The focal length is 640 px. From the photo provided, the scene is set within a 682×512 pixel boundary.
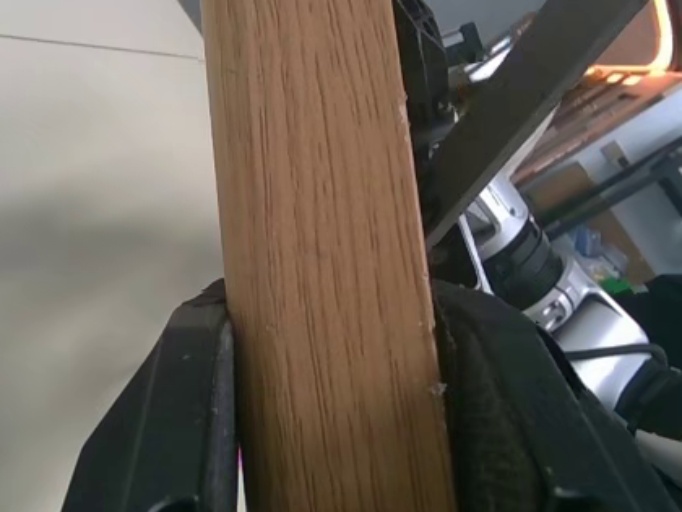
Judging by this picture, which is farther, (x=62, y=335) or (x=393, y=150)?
(x=62, y=335)

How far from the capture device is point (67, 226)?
1.018 ft

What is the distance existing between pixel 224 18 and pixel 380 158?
0.033 meters

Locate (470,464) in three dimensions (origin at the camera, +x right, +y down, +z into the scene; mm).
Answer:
(15, 25, 78)

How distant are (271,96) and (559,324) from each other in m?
0.298

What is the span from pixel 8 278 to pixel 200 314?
0.701ft

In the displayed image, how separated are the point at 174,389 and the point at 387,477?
0.029 meters

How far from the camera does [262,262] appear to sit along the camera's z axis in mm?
86

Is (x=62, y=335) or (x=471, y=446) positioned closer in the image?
(x=471, y=446)

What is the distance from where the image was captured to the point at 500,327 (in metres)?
0.080

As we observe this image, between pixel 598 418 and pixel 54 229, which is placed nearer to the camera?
pixel 598 418

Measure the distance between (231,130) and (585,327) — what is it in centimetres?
30.9

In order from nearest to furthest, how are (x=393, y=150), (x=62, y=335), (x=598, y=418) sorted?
(x=598, y=418)
(x=393, y=150)
(x=62, y=335)

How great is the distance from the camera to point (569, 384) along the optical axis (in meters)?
0.072

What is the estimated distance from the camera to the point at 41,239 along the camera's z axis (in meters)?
0.290

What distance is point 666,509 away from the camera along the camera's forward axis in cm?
6.7

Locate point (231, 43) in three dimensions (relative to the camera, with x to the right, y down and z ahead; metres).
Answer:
(-0.017, -0.032, 0.095)

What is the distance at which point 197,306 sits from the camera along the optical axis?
90mm

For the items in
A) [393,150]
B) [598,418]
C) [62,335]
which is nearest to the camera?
[598,418]

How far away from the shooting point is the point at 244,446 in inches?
3.34

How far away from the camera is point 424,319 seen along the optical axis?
84 millimetres

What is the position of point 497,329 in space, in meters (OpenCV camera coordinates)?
(0.019, 0.009, 0.080)
